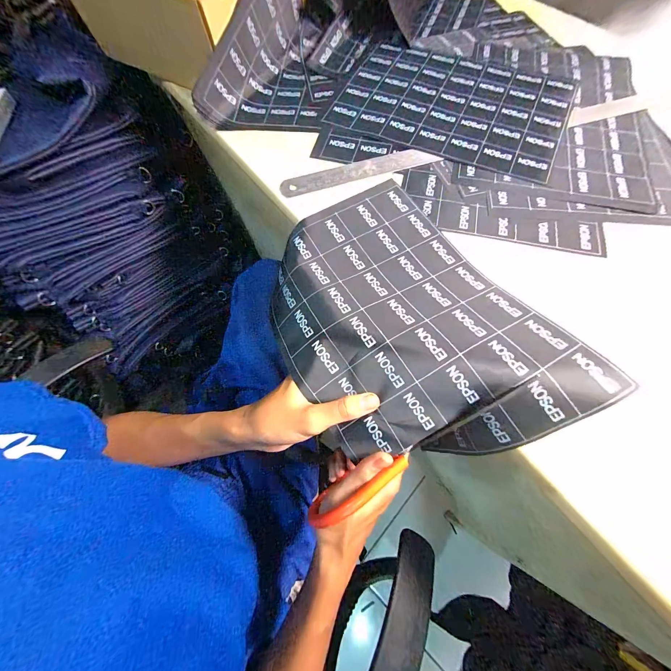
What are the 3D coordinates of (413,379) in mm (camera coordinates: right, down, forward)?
(63, 35, 230)

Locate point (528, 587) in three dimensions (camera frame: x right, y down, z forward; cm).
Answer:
(52.9, 69.0, 78.0)

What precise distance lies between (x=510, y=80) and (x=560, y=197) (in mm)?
210

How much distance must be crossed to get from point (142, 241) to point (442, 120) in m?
0.583

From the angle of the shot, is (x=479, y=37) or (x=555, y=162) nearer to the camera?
(x=555, y=162)

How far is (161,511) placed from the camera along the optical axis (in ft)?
1.108

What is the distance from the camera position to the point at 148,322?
676mm

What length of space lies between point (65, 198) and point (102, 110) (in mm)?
167

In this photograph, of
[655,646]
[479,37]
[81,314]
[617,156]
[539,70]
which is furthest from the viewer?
[81,314]

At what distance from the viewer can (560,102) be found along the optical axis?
36.6cm

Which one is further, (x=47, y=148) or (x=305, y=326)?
(x=47, y=148)

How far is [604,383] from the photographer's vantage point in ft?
0.657

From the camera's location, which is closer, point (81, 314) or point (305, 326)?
point (305, 326)

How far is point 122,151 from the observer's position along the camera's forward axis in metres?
0.504

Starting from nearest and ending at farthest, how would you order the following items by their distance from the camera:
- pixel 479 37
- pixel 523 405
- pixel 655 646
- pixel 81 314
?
1. pixel 523 405
2. pixel 655 646
3. pixel 479 37
4. pixel 81 314

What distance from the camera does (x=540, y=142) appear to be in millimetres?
343

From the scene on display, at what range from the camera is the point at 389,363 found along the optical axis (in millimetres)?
236

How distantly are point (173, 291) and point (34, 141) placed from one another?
321mm

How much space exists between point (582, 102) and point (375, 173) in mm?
296

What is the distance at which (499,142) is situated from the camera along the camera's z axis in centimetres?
34.5

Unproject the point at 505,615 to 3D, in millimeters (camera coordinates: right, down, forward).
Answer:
(440, 723, 736)

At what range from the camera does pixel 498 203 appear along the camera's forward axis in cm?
31.2

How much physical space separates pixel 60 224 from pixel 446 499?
109.9 centimetres
